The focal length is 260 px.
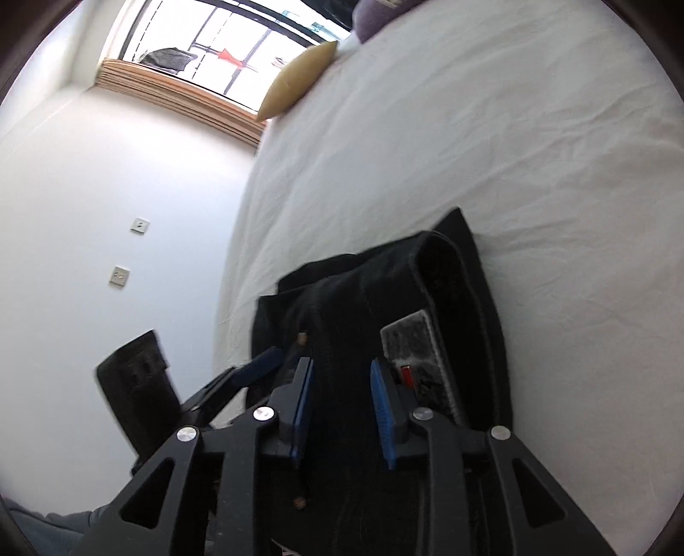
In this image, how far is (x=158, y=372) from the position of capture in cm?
15.8

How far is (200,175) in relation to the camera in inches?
58.64

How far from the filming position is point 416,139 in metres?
0.23

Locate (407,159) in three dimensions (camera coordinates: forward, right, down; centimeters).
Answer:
(23.7, 6.6, -13.8)

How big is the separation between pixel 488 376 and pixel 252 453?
11.3 cm

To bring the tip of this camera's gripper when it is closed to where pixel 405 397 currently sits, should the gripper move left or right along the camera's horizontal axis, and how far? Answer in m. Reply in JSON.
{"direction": "right", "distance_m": 0.023}

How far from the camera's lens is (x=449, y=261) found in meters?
0.14

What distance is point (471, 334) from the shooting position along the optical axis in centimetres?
12.4

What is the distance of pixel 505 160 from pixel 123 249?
1.53 m

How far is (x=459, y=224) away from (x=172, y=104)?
97.81 inches

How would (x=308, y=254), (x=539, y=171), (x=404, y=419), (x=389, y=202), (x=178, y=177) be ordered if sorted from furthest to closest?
(x=178, y=177)
(x=308, y=254)
(x=389, y=202)
(x=539, y=171)
(x=404, y=419)

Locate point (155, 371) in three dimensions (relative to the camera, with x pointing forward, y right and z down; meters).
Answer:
(0.155, -0.140, 0.058)

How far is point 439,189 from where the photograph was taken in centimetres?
19.7

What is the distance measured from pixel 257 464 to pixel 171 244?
1513 millimetres

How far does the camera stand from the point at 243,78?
84.20 inches

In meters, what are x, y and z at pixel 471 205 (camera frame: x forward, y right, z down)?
(0.169, 0.094, -0.065)

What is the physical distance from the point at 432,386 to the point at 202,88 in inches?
100.30

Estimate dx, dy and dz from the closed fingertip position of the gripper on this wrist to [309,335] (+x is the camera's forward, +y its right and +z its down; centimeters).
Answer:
(6.0, -2.5, -0.7)

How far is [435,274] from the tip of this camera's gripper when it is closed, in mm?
71

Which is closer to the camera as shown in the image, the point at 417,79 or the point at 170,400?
the point at 170,400

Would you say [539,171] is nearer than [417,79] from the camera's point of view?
Yes

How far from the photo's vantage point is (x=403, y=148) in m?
0.25

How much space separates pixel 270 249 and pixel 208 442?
389mm

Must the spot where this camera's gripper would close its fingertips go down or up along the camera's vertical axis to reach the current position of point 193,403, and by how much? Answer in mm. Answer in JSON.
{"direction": "down", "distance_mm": 48}

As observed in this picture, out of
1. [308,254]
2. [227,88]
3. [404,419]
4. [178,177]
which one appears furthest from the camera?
[227,88]

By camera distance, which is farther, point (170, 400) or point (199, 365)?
point (199, 365)

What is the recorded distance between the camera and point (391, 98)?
301mm
